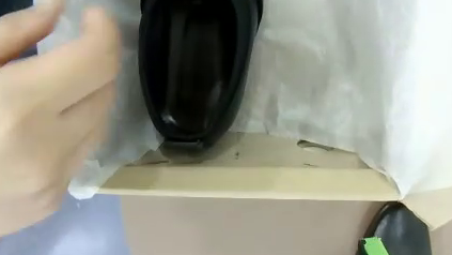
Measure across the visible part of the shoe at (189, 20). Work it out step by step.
True size ~ 6.9 cm
Edges: (142, 12), (256, 32)
Size in pixels = sqrt((256 - 142)**2 + (32 - 12)**2) = 116 px
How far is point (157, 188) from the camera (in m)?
0.241
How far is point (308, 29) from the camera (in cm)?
28.9
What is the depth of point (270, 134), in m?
0.315
